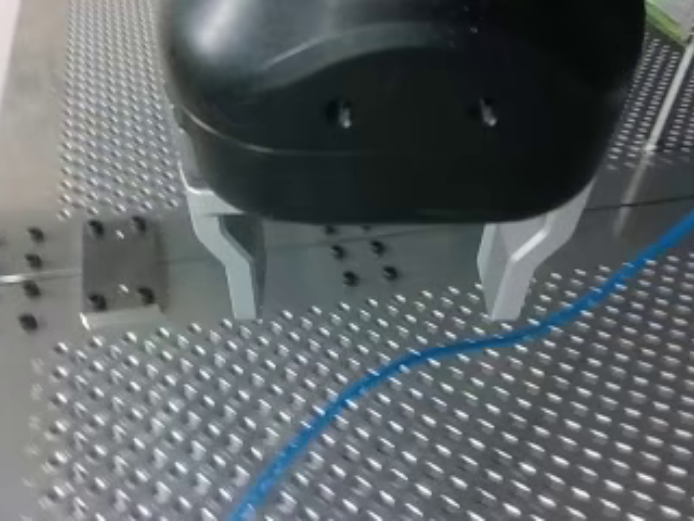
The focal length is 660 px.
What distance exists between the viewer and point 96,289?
16.88 inches

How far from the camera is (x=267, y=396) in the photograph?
38.0 centimetres

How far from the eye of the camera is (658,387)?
1.339ft

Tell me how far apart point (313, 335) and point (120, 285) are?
0.134 m

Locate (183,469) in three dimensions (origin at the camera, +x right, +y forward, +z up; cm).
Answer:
(-8.6, 34.2, -11.0)

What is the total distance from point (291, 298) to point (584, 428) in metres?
0.198

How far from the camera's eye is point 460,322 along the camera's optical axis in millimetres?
441

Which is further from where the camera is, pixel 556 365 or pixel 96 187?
pixel 96 187

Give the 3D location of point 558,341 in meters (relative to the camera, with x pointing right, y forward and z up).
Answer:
(0.137, 0.431, -0.053)

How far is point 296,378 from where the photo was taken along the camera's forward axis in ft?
1.286

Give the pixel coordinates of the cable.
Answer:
[463, 344]

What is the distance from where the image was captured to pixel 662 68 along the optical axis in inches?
31.10

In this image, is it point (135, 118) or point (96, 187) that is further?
point (135, 118)

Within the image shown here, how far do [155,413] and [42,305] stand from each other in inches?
4.79

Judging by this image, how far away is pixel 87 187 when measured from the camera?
525 millimetres

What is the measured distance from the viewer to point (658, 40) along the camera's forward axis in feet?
2.811

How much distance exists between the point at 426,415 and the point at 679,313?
0.685 feet

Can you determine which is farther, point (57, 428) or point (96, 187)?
point (96, 187)
